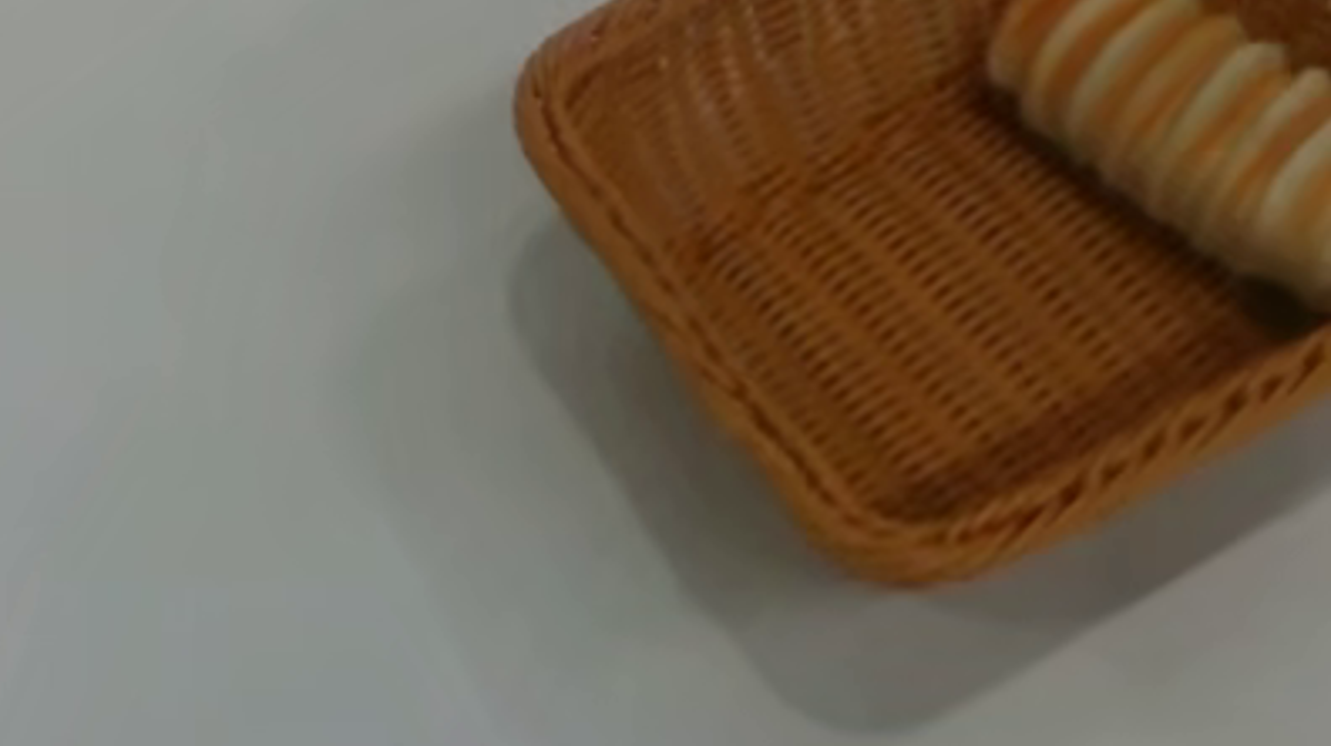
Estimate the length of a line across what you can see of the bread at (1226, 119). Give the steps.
True span ≈ 6.0 cm
Edge pixels: (1164, 226), (1273, 40)
Span in the image = √((1273 − 1164)² + (226 − 40)²) = 216 px
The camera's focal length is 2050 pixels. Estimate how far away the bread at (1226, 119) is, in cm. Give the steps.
Depth = focal length × true span ÷ span in the image = 2050 × 6.0 ÷ 216 = 56.9 cm
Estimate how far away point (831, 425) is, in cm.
60.3
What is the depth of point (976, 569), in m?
0.49
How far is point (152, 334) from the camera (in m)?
0.64
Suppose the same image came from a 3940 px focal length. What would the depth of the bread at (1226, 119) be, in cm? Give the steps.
Depth = focal length × true span ÷ span in the image = 3940 × 6.0 ÷ 216 = 109.4 cm
